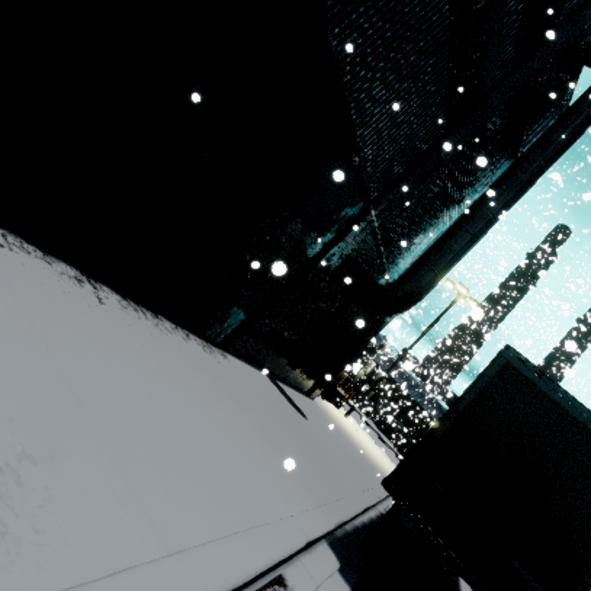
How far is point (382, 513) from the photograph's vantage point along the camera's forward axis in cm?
1292

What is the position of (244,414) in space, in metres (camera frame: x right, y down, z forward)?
(-0.77, 1.90, 8.04)

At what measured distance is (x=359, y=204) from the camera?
11.2 m

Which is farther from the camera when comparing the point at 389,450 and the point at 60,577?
the point at 389,450

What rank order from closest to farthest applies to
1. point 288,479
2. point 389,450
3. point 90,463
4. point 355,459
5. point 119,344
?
point 90,463 < point 119,344 < point 288,479 < point 355,459 < point 389,450

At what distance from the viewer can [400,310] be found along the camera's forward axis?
1351 cm

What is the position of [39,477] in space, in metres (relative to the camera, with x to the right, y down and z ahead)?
(-1.42, 1.00, 2.94)

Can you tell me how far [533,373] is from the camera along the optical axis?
681cm

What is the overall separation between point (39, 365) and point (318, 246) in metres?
7.98

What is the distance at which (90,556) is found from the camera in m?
2.78

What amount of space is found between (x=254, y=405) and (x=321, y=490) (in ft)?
6.38

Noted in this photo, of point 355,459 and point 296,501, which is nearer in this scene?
point 296,501

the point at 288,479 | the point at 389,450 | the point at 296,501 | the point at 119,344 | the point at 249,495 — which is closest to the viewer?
the point at 249,495

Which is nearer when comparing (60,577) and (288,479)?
(60,577)

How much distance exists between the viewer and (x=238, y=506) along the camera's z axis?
4.91 m

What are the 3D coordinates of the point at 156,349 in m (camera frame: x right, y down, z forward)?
(-1.88, 0.70, 6.84)

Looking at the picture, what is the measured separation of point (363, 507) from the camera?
32.9 feet

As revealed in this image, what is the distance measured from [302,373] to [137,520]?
537 inches

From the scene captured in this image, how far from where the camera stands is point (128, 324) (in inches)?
263

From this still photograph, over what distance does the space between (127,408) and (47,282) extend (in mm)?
1871

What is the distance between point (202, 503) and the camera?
4.32 m

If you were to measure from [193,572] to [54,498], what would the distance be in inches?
41.6

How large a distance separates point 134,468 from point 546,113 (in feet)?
59.6
